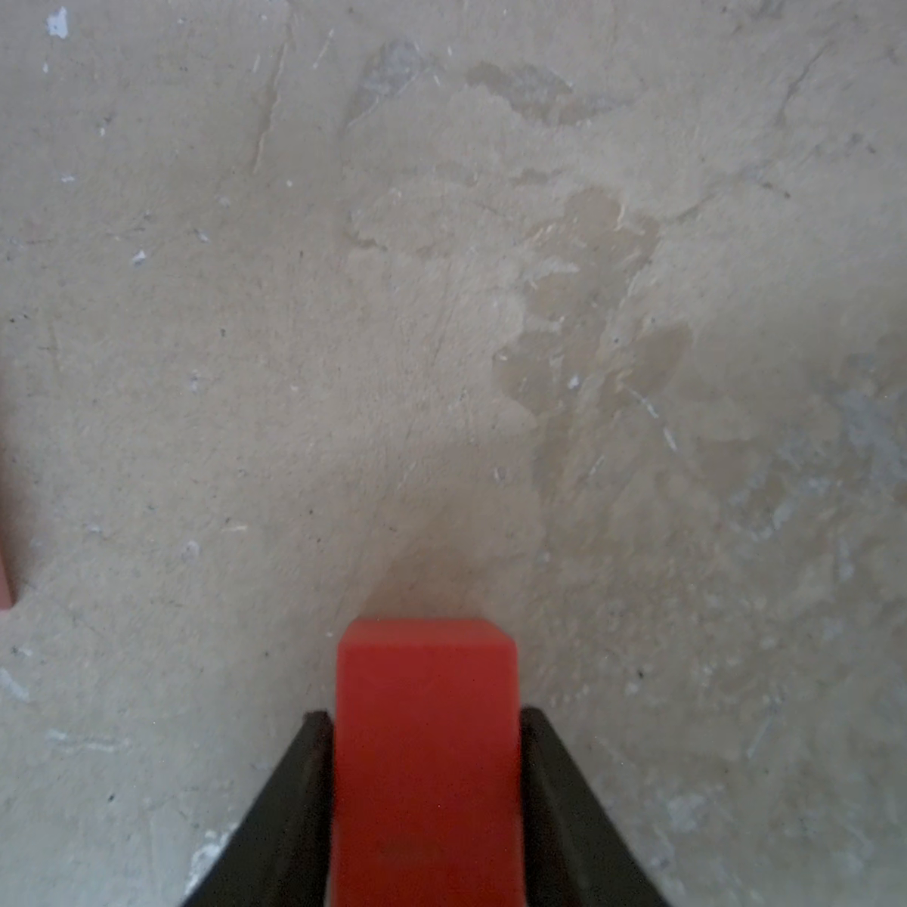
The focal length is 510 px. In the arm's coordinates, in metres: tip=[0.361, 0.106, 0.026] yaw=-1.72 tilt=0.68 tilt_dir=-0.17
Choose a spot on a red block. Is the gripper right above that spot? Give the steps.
Red block: at (425, 738)
Going straight down, the gripper lands at: (416, 743)
Error right in the image ≈ 0.001 m
Error up in the image ≈ 0.005 m
Image right, in the arm's axes = (cos(yaw), sin(yaw)) = (cos(-1.72), sin(-1.72)) = (-0.149, -0.989)
Image up, in the arm's axes = (-sin(yaw), cos(yaw)) = (0.989, -0.149)
Move = error right × image right + error up × image up = 0.001 × (-0.149, -0.989) + 0.005 × (0.989, -0.149) = (0.005, -0.002) m
Goal = tip + move = (0.361, 0.106) + (0.005, -0.002) = (0.366, 0.104) m
Distance to move = √(0.005² + (-0.002)²) = 0.005 m
Lined up (within 0.02 m)? 0.005 < 0.02, so yes
